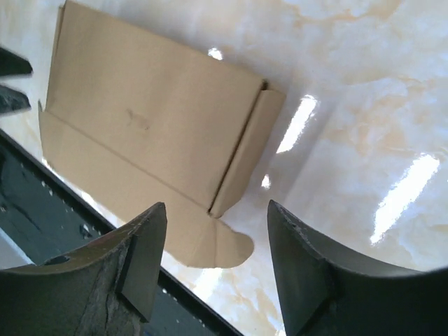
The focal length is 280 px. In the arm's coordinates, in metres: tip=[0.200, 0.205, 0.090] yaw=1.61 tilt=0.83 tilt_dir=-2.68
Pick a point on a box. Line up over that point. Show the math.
Box: pixel (148, 122)
Where the gripper would land: (259, 183)
Offset right in the picture ≈ -0.065 m
Offset up in the picture ≈ 0.048 m
Picture right, in the arm's axes = (cos(yaw), sin(yaw)) = (cos(1.61), sin(1.61)) = (-0.039, 0.999)
Picture up, in the arm's axes = (-sin(yaw), cos(yaw)) = (-0.999, -0.039)
Move = offset right * picture right + offset up * picture up = -0.065 * (-0.039, 0.999) + 0.048 * (-0.999, -0.039) = (-0.045, -0.067) m
Target = tip + move = (0.200, 0.205) + (-0.045, -0.067) = (0.155, 0.138) m
Length of the move = sqrt((-0.045)^2 + (-0.067)^2) = 0.081 m
Lined up before moving (within 0.02 m)? 0.081 >= 0.02, so no
